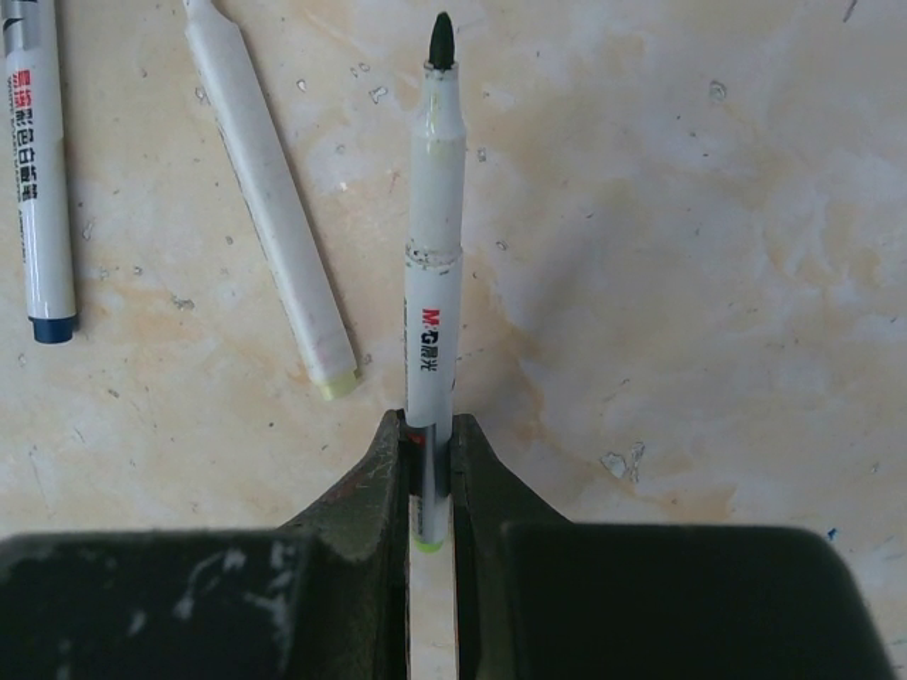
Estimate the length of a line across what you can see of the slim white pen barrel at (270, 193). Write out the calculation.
True size ~ 1.2 cm
Endpoints: (247, 202), (294, 185)
Size in the image = sqrt((294 - 247)**2 + (202 - 185)**2) = 50 px
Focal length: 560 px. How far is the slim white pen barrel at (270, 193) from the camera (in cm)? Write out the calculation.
Distance = focal length * true size / size in the image = 560 * 1.2 / 50 = 13.4 cm
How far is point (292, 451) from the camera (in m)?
0.162
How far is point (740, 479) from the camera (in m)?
0.152
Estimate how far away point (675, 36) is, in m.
0.123
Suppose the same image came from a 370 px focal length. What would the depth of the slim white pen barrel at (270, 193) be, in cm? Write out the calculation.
Distance = focal length * true size / size in the image = 370 * 1.2 / 50 = 8.9 cm
